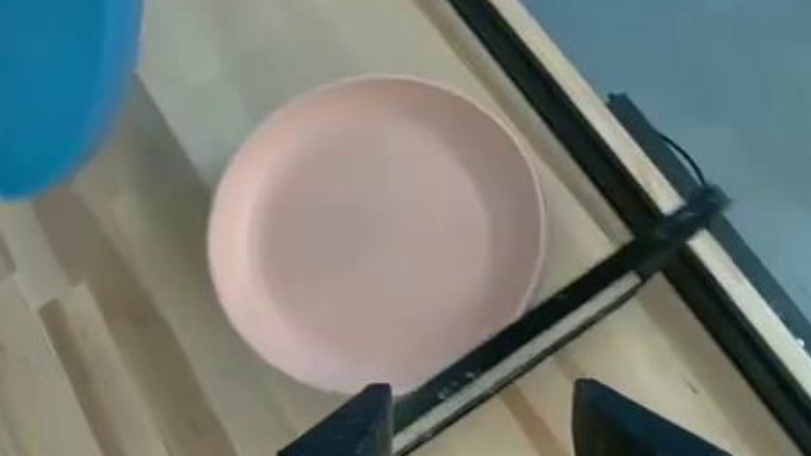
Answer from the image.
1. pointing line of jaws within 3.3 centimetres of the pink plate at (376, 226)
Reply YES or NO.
NO
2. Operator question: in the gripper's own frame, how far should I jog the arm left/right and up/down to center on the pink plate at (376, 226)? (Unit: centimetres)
It's 4.3 centimetres to the left and 2.4 centimetres down.
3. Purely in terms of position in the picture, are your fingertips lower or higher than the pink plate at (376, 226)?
In the picture, the fingertips appear lower than the pink plate at (376, 226).
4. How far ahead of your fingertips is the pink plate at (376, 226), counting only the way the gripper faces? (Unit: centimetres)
Close to 25.8 centimetres.
